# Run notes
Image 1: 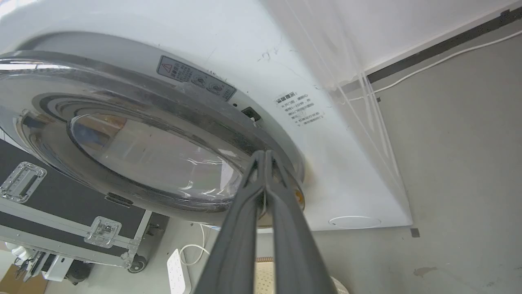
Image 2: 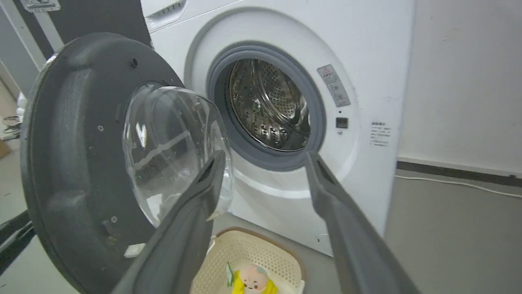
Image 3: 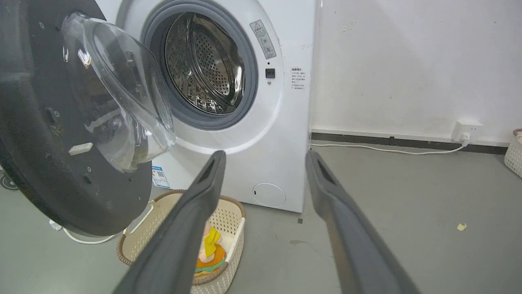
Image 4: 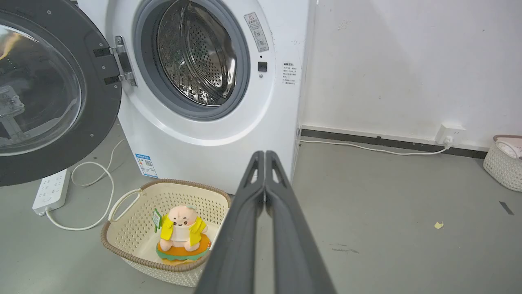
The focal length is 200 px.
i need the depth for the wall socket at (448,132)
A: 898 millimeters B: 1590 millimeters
A
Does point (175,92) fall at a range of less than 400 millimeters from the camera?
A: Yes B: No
B
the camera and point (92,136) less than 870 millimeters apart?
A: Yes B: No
A
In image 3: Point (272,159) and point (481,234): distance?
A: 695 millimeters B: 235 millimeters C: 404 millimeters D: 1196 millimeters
A
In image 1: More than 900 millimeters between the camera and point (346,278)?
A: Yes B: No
B
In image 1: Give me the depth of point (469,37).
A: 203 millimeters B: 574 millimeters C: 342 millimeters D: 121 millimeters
B
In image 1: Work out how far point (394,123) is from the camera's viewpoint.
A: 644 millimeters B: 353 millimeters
A
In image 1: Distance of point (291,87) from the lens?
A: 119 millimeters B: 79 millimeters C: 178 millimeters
C
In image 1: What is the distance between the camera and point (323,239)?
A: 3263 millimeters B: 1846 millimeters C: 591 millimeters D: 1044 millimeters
C
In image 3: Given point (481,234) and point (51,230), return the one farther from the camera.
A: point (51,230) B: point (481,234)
A
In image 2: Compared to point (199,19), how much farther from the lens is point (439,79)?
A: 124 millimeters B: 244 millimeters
B
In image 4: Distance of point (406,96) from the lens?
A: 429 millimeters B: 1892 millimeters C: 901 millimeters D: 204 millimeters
C
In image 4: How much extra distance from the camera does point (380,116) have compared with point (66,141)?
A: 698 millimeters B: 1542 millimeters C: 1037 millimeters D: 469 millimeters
D
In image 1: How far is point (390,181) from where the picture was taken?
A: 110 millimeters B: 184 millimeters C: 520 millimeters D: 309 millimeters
D
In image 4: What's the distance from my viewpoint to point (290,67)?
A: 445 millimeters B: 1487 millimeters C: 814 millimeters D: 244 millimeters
A
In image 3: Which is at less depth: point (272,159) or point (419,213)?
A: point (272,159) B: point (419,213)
A
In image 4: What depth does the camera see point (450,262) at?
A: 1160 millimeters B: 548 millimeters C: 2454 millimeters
B
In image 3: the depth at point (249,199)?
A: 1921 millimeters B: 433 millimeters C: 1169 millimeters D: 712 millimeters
D
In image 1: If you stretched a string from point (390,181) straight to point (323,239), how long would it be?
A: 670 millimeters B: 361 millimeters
B
